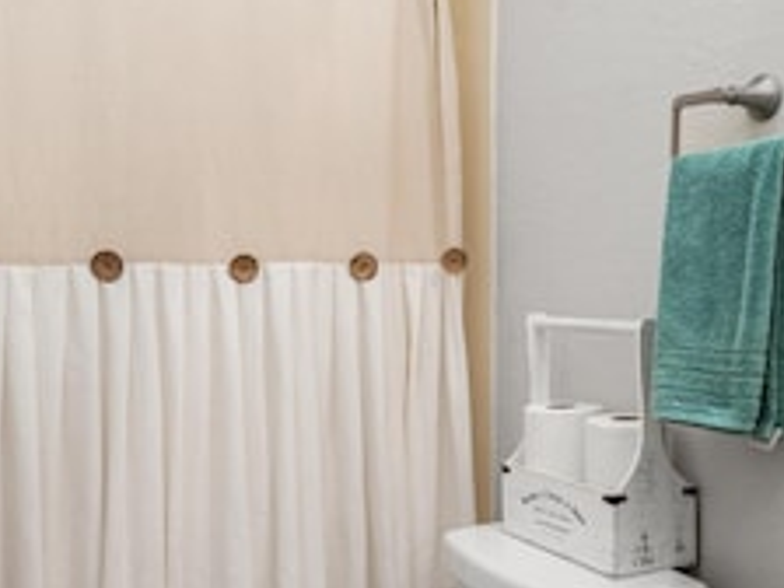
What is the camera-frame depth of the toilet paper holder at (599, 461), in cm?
130.9
